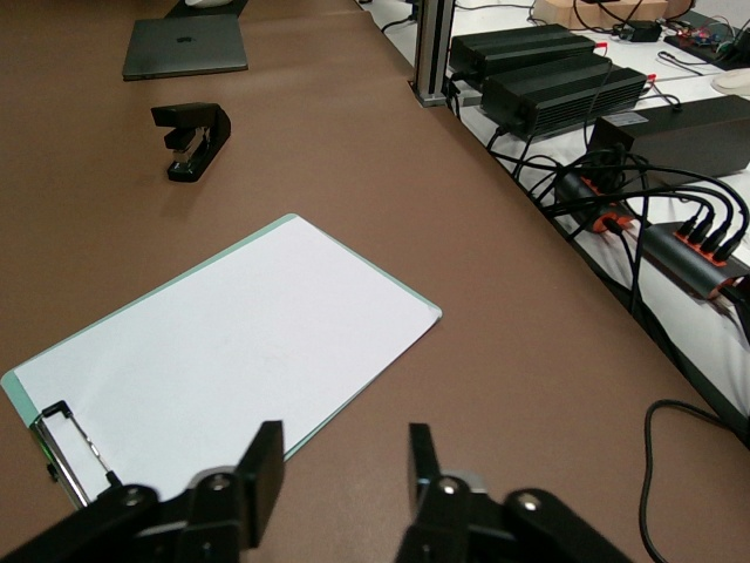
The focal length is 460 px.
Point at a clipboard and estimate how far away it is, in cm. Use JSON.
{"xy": [279, 327], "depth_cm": 40.7}
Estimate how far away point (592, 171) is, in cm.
53.5
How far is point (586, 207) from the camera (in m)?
0.514
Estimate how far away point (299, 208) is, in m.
0.535
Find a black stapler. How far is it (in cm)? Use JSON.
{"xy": [202, 123], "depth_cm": 57.5}
